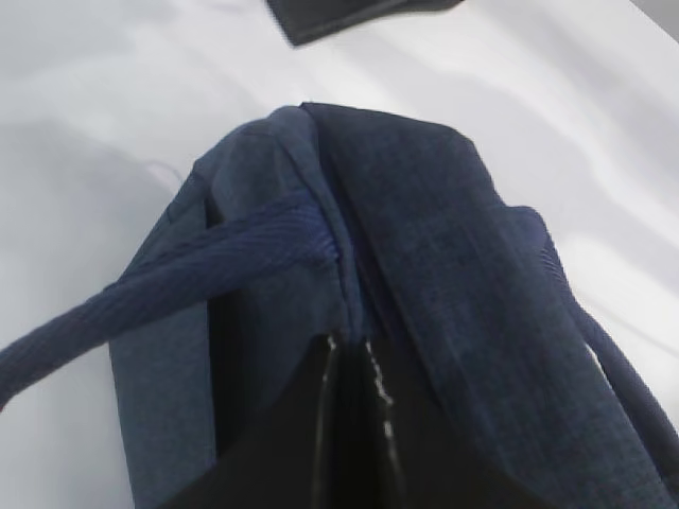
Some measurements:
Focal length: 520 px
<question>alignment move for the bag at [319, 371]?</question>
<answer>left: 6 mm, then up: 9 mm</answer>
